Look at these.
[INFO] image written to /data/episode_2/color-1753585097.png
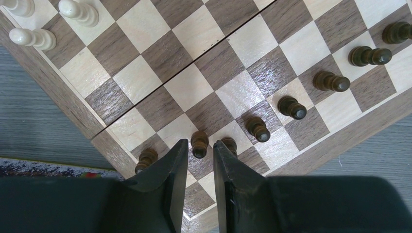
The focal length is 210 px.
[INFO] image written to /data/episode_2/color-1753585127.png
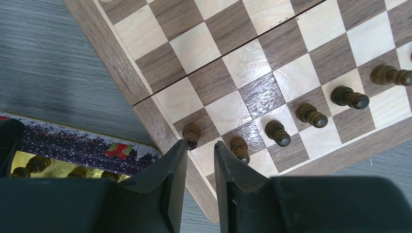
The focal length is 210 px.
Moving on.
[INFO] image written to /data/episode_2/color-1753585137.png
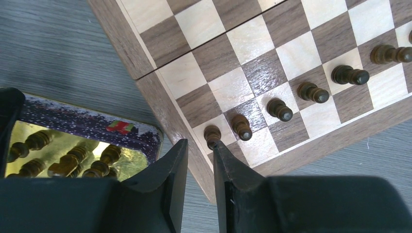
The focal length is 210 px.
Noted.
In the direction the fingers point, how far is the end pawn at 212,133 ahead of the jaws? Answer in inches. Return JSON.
{"value_in": 0.9}
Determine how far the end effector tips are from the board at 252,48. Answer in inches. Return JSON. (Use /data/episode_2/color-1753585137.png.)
{"value_in": 3.5}
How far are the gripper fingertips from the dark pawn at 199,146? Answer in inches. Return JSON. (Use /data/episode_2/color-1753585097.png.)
{"value_in": 0.4}
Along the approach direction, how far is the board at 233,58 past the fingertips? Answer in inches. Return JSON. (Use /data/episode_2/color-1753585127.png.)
{"value_in": 2.3}
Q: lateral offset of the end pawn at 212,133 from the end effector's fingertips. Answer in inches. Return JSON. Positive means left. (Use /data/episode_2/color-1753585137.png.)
{"left_in": -0.4}
